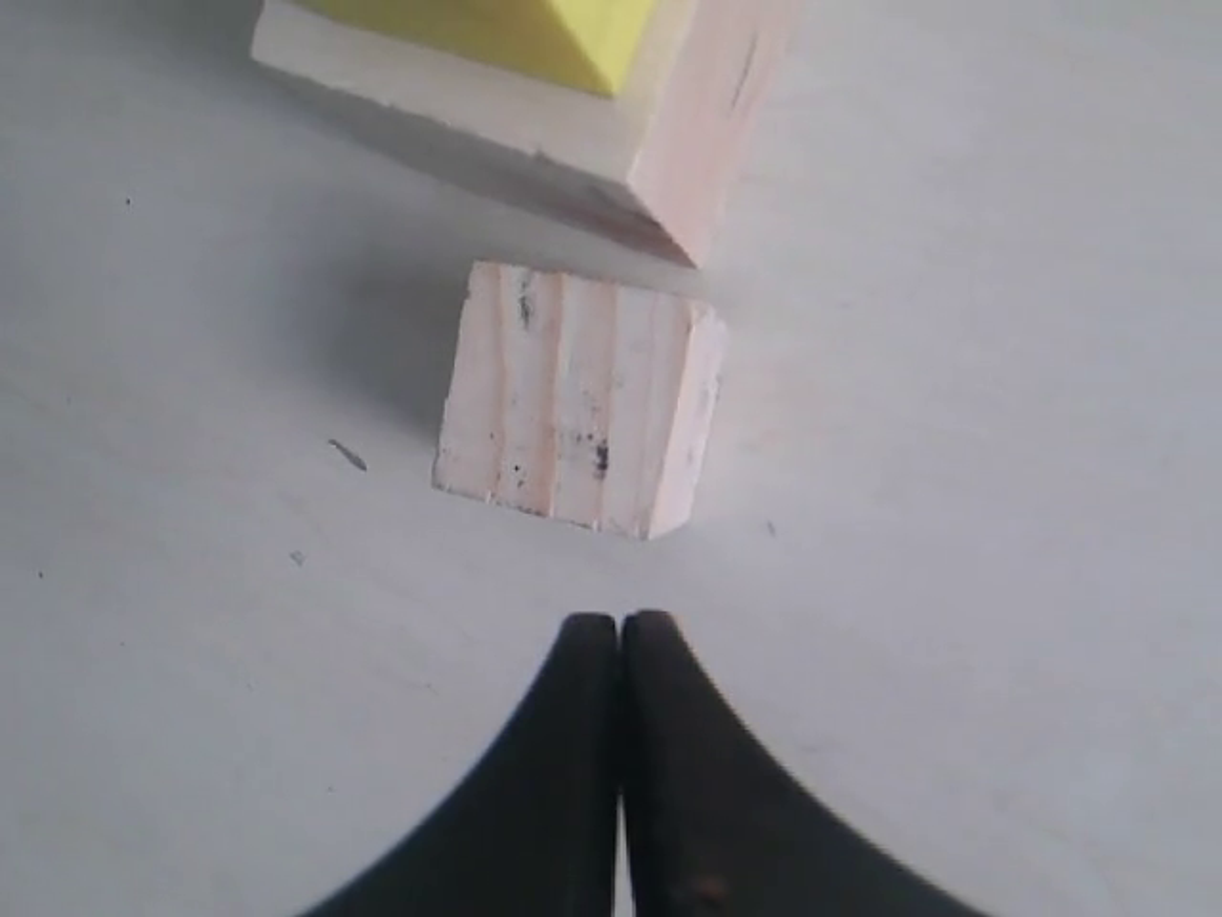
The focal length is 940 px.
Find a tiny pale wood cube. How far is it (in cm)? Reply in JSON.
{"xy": [583, 390], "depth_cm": 19.2}
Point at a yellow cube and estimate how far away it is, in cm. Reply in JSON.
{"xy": [569, 42], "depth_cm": 13.9}
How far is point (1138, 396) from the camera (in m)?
0.211
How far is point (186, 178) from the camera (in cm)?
27.6
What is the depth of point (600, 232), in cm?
23.3
